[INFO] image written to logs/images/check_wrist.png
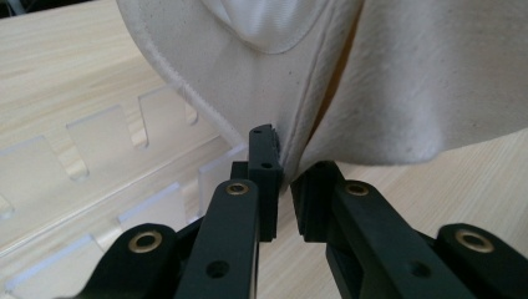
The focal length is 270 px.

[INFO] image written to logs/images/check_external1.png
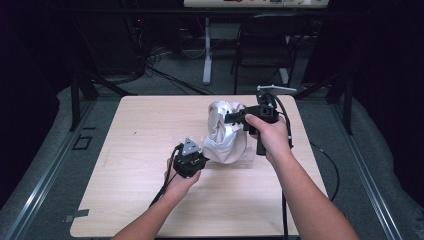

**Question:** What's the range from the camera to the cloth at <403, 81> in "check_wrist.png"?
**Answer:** 6.9 cm

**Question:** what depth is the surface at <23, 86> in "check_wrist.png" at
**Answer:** 24.5 cm

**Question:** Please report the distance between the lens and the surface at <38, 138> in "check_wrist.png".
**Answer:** 13.2 cm

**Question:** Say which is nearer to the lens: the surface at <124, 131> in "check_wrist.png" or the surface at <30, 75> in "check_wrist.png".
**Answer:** the surface at <124, 131> in "check_wrist.png"

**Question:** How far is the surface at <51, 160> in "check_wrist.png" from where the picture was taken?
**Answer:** 14.3 cm

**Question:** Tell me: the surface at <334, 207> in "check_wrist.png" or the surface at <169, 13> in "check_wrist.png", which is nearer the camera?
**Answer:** the surface at <334, 207> in "check_wrist.png"

